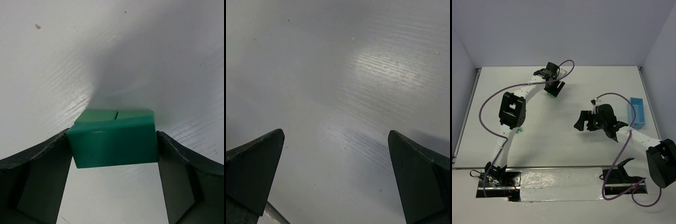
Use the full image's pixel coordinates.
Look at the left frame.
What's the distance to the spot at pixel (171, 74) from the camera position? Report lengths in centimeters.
14.5 centimeters
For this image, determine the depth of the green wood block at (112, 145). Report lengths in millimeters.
121 millimeters
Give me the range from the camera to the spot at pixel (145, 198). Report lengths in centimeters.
19.1 centimeters
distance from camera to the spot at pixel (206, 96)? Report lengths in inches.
5.8 inches
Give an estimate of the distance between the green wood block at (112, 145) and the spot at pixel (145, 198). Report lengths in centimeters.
10.4 centimeters
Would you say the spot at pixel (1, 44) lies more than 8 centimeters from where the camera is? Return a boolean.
true
